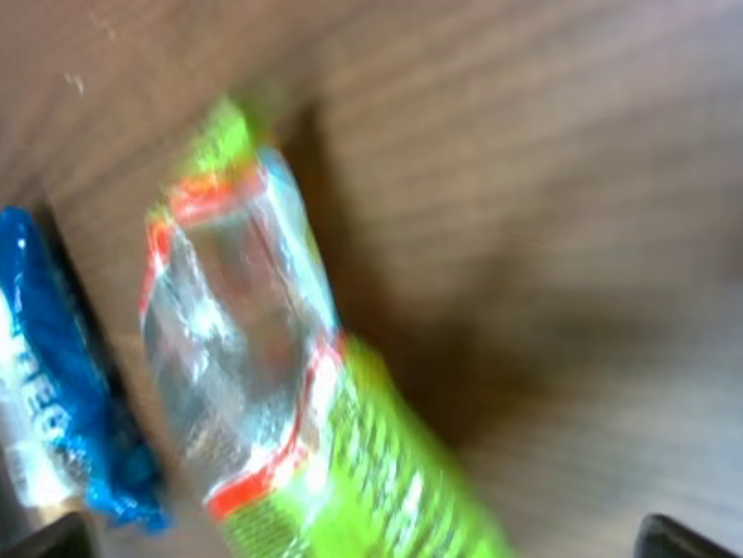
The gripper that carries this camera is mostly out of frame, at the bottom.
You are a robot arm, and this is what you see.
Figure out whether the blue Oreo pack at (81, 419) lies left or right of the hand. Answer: left
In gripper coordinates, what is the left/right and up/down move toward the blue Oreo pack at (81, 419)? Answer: left by 5.9 in, down by 4.1 in
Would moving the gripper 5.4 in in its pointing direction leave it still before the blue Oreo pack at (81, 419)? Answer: yes
